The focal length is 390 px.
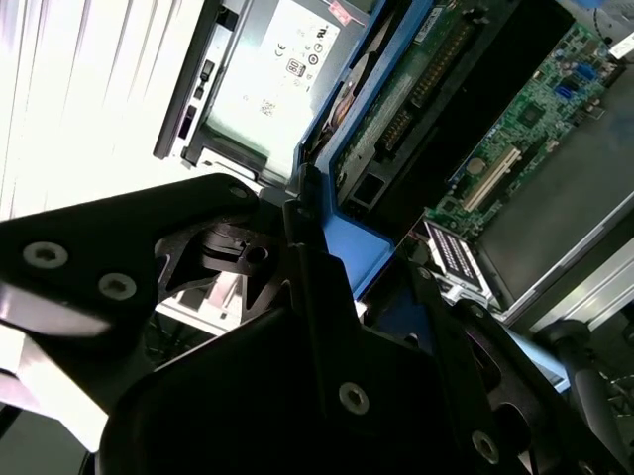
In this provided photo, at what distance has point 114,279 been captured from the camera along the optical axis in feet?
0.23

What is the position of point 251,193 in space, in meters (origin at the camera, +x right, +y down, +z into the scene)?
(-0.018, -0.012, 0.112)

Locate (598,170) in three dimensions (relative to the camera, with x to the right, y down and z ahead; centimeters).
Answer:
(25.3, -5.8, 34.6)

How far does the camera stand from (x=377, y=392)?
0.228 feet

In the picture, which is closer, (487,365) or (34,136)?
(487,365)

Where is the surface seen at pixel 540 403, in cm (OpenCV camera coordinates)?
(5.5, 4.1, 9.5)

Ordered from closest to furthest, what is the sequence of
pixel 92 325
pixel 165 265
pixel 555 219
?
pixel 92 325
pixel 165 265
pixel 555 219

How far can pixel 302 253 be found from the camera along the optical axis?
0.10m

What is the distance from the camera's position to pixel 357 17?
9.88 inches

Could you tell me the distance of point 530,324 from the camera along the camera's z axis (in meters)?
0.35

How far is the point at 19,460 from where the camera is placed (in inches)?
43.01

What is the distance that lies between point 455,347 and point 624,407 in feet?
7.02

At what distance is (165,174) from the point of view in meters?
0.48

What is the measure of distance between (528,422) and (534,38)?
0.10 metres

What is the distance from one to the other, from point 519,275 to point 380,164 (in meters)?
0.31

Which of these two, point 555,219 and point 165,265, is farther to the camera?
point 555,219

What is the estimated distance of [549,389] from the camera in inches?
3.98

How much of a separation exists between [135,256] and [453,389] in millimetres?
68

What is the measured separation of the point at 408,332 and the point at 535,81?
0.40 meters

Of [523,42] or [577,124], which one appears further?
[577,124]

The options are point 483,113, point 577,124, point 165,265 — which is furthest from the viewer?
point 577,124

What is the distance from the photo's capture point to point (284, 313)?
85 millimetres

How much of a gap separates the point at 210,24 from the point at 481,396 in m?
0.26
